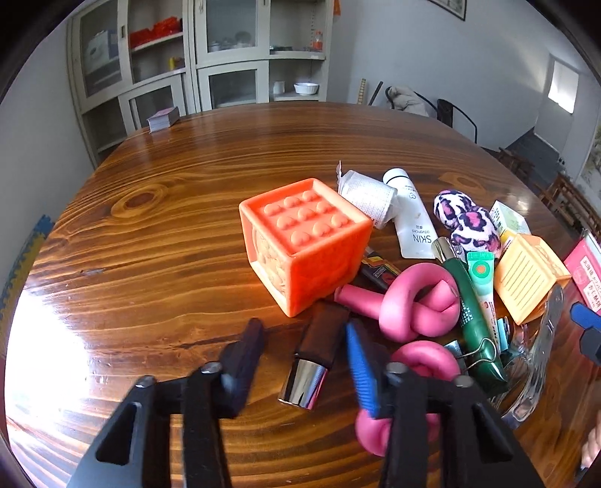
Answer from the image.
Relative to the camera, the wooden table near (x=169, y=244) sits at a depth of 15 cm.
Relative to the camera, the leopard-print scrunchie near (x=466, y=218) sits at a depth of 15 cm.
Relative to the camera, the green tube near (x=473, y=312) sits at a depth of 11 cm.
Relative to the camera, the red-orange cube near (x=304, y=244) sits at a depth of 9 cm.
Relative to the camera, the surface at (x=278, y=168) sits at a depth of 23 cm.
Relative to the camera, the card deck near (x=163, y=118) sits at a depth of 38 cm.
